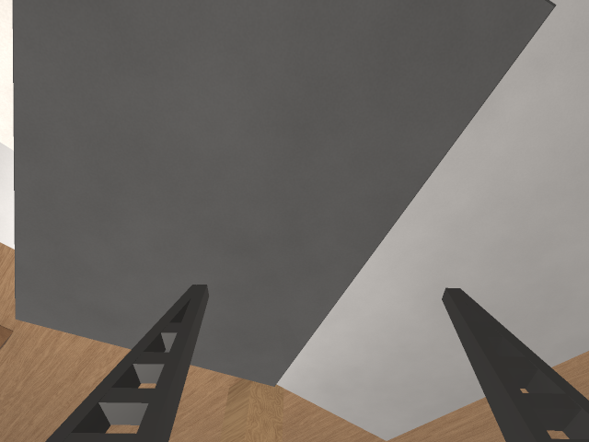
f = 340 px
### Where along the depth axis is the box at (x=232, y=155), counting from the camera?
12.7cm

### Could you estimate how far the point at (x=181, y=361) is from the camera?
7.9cm

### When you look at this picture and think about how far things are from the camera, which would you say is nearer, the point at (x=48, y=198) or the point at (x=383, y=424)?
the point at (x=48, y=198)

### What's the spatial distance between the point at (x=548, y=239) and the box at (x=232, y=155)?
19.0cm

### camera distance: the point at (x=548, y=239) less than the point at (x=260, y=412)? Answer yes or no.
yes

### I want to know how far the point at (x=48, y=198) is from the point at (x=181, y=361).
10.4cm

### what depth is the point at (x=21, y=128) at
12.2cm

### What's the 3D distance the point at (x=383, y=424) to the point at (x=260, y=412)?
109.0cm

